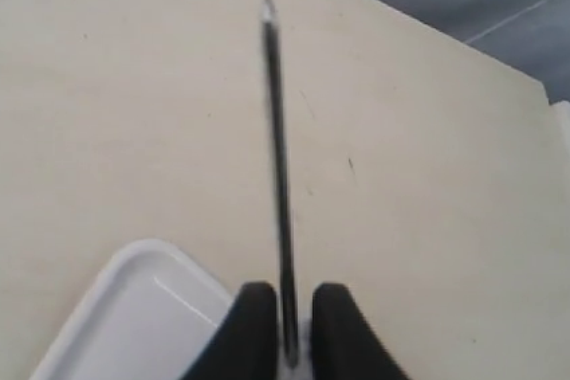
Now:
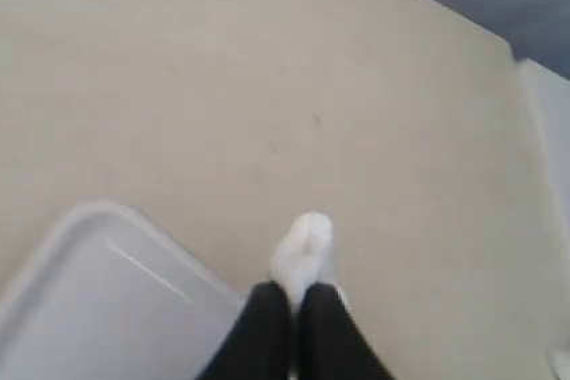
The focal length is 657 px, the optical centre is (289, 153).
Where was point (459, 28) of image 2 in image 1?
[493, 75]
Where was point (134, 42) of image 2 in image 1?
[178, 95]
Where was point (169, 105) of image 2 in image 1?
[209, 153]
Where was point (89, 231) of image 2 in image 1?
[134, 272]
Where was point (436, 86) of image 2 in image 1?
[470, 131]
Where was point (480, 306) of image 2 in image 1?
[519, 352]
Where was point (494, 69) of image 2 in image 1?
[530, 113]
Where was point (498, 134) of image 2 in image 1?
[535, 179]
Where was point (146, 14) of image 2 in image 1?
[189, 69]
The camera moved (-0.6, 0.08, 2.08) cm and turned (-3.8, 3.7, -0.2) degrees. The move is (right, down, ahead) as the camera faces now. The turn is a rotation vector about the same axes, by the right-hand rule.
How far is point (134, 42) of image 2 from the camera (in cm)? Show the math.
Same point in image 1: (178, 95)
Lens distortion: small
Without the rotation = (178, 95) rotated by (3.8, -3.7, 0.2) degrees = (133, 49)
Shift in y = 49 − 42 = 7 px, too small to triangulate
Estimated depth ≈ 37.9 cm
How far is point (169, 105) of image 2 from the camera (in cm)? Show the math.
Same point in image 1: (209, 153)
Lens distortion: small
Without the rotation = (209, 153) rotated by (3.8, -3.7, 0.2) degrees = (165, 109)
Shift in x = 165 − 169 = -4 px, too small to triangulate
Estimated depth ≈ 38.4 cm
